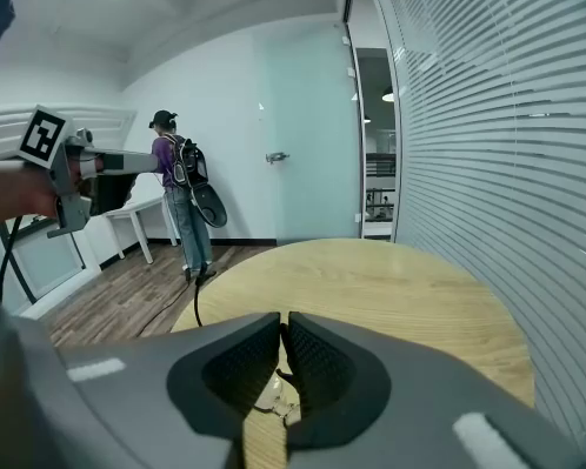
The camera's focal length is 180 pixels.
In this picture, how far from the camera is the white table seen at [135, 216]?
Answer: The depth is 165.7 centimeters.
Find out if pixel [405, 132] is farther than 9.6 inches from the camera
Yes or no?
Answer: yes
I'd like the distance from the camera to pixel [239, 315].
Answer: Somewhere near 28.2 centimeters.
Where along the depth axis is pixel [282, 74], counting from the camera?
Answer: Estimated at 127.6 centimeters.
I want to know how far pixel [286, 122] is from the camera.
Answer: About 146.4 centimeters.
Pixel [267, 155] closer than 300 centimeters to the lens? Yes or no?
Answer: yes
